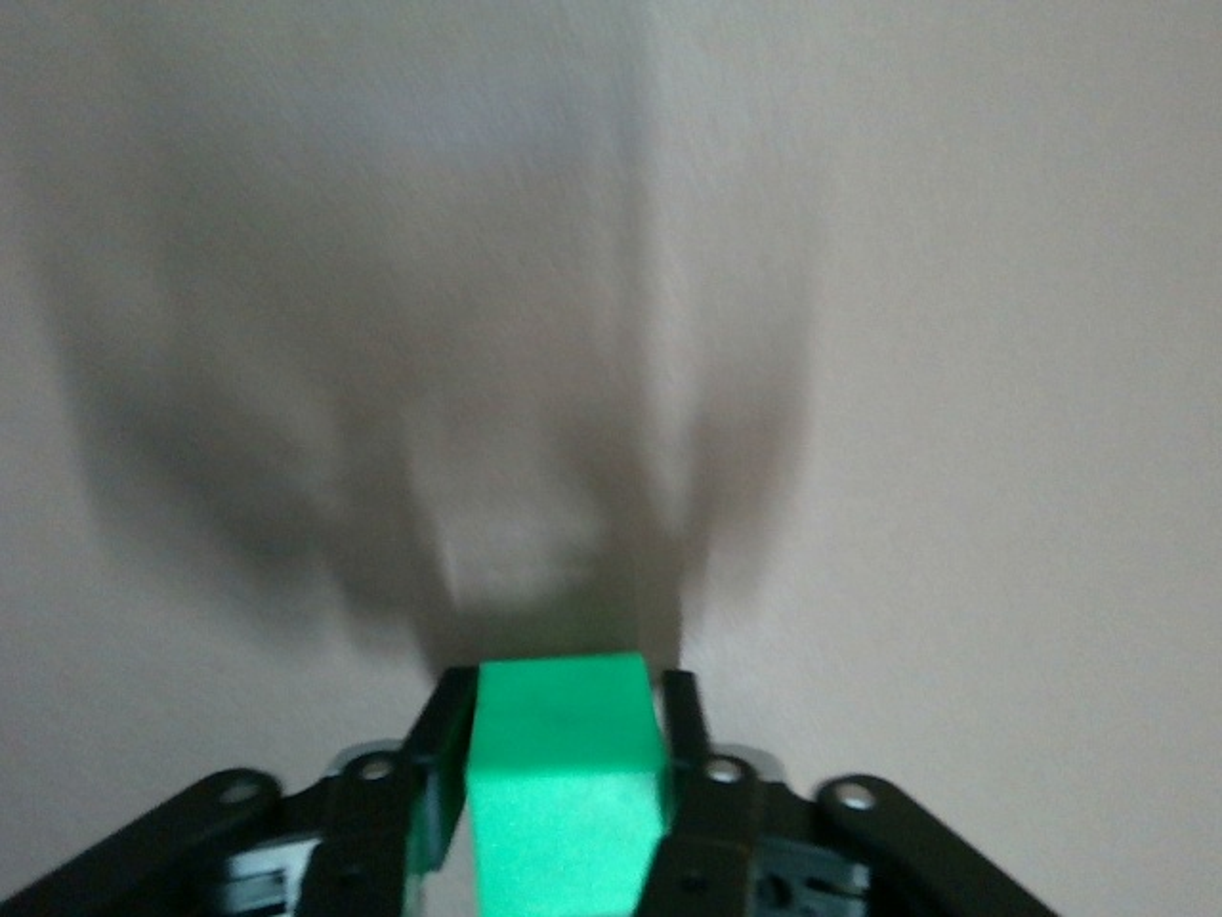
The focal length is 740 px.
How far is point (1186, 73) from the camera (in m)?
0.131
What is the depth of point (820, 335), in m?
0.141
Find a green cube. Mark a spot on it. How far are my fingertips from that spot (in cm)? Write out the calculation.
Where the fingertips would meet: pixel (569, 746), depth ≈ 16.4 cm
Green cube: pixel (566, 765), depth ≈ 12.1 cm
Forward = object depth - fingertip depth = 12.1 - 16.4 = -4.3 cm
Right of the fingertips ≈ 0.2 cm
Down from the fingertips ≈ -1.3 cm
Straight-line distance = sqrt(forward^2 + right^2 + down^2) = sqrt((-4.3)^2 + 0.2^2 + (-1.3)^2) = 4.5 cm
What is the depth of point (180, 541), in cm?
14.5
